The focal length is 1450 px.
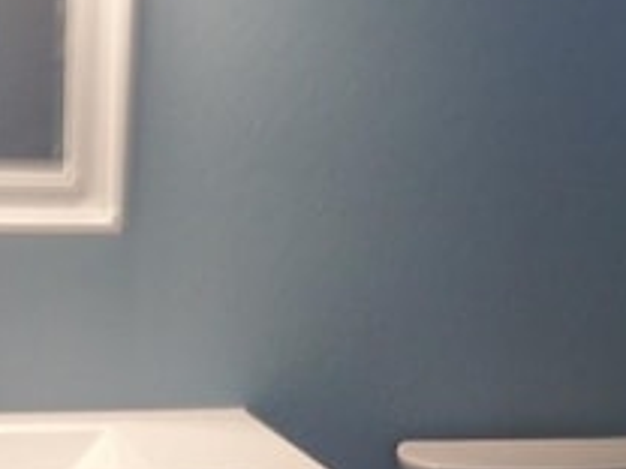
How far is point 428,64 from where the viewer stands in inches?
84.9

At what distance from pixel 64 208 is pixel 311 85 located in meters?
0.40

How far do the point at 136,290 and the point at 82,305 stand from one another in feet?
0.26

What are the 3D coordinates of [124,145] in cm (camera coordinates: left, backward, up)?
(26, -202, 12)

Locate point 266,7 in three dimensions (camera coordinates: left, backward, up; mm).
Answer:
(68, -2081, 323)

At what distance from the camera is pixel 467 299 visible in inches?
86.9

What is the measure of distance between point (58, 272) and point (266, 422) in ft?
1.24

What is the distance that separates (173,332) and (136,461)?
311 millimetres

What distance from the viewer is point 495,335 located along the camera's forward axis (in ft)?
7.31

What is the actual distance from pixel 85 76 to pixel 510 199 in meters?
0.67

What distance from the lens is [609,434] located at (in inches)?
90.2

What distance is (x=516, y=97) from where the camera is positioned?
2.20 metres

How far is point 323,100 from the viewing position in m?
2.12

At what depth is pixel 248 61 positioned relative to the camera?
6.84 feet

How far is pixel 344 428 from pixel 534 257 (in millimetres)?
391

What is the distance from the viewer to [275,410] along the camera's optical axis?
2.14m

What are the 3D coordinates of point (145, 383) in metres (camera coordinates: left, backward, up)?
(0.24, -2.08, -0.22)

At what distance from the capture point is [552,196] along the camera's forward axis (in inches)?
87.8
